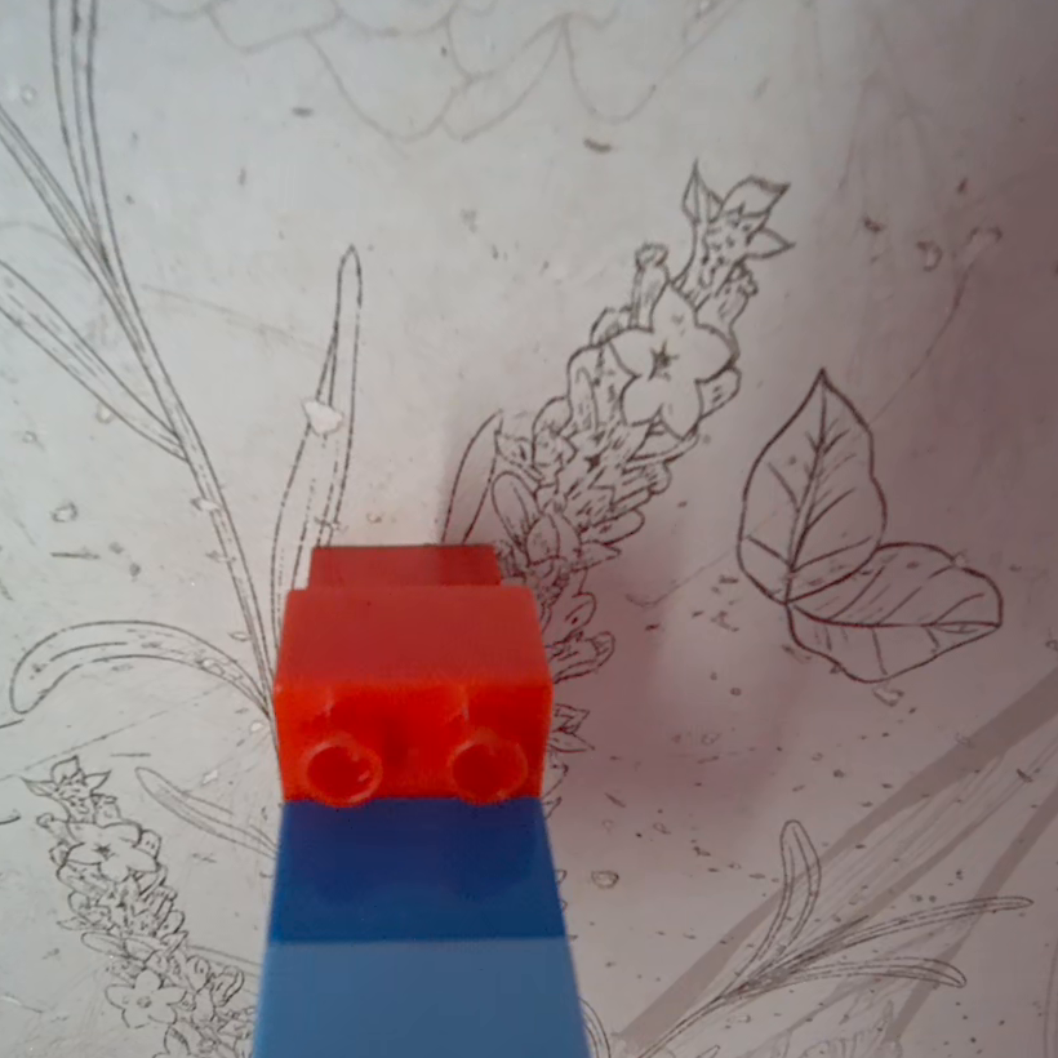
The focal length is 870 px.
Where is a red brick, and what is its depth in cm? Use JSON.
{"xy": [413, 683], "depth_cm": 10.1}
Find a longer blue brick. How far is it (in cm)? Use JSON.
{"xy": [419, 1034], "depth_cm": 8.5}
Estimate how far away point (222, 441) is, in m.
0.141
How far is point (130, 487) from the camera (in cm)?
14.4
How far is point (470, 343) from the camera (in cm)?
13.4
